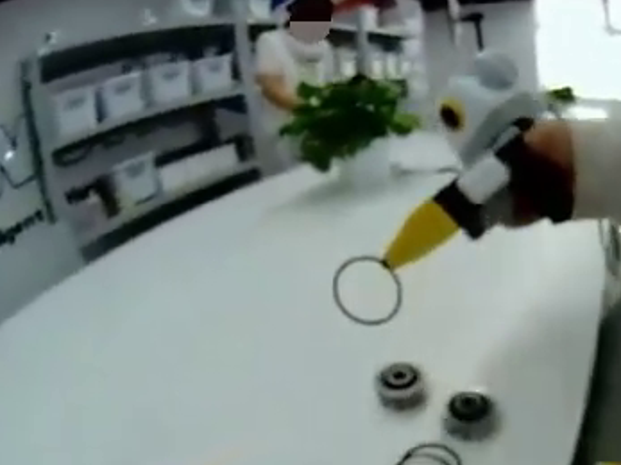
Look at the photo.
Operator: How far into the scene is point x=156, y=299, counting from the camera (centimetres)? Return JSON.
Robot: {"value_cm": 62.1}
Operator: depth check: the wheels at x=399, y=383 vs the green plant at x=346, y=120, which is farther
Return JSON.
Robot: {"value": "green plant"}
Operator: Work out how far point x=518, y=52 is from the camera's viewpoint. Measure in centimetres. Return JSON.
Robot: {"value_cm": 435.6}
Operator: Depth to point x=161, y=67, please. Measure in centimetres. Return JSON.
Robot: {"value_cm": 209.2}
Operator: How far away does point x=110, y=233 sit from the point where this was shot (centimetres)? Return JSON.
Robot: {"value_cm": 245.2}
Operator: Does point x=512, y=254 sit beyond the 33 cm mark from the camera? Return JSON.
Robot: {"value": true}
